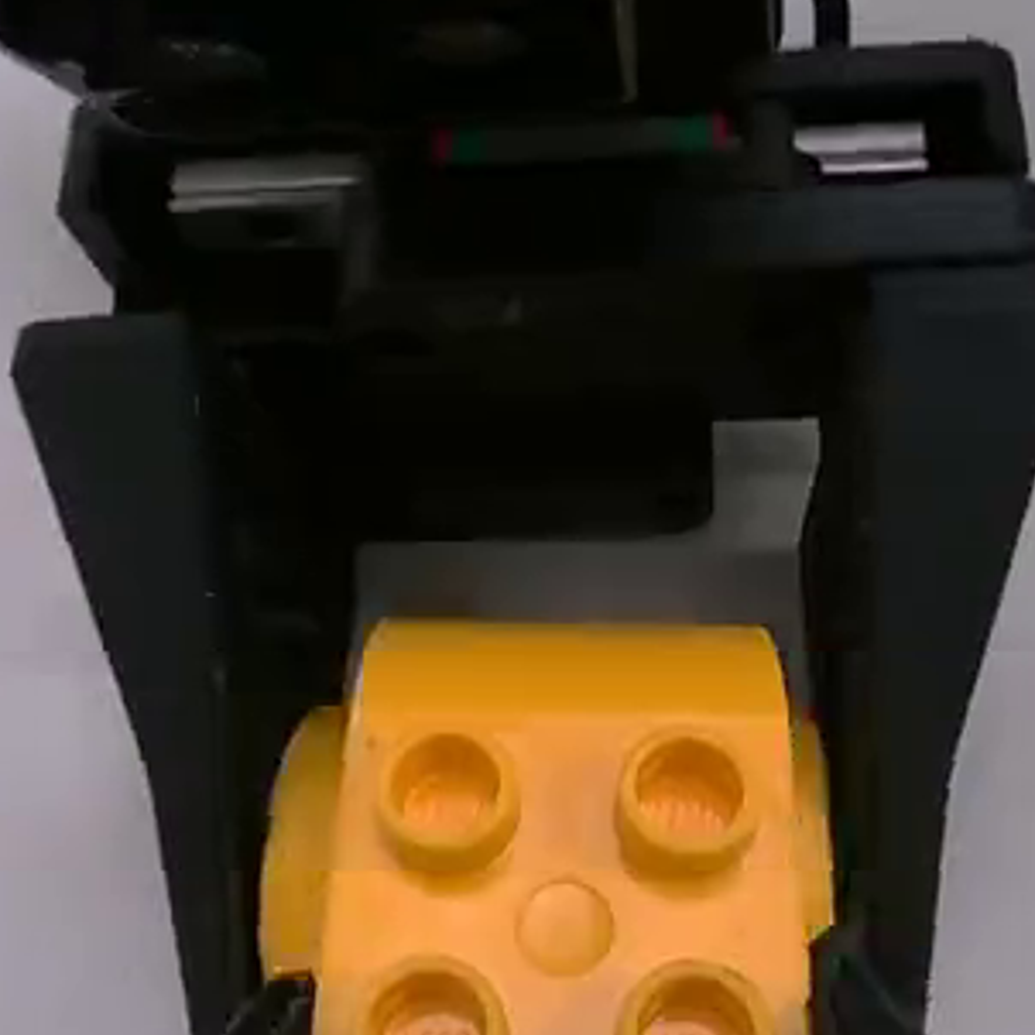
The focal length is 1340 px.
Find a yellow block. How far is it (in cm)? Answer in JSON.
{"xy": [553, 892], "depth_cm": 9.0}
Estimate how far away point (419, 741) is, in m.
0.093
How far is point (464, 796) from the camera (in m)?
0.095
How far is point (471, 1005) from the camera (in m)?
0.085
